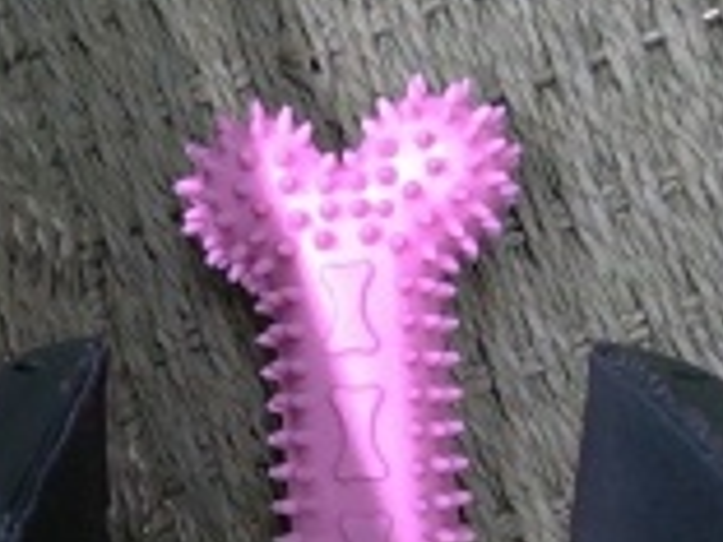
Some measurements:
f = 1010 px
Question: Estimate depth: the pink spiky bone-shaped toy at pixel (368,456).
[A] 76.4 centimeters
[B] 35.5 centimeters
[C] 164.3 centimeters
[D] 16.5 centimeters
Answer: D

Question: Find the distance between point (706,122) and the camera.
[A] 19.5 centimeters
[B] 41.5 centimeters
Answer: A

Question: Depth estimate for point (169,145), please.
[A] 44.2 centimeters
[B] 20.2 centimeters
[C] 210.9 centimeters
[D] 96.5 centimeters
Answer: B

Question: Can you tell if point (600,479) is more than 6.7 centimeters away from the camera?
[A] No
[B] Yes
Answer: B

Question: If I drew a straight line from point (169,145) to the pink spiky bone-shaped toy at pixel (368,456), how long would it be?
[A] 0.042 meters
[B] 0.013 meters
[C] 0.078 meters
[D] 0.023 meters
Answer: C

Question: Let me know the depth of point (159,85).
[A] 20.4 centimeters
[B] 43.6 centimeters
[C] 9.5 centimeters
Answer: A

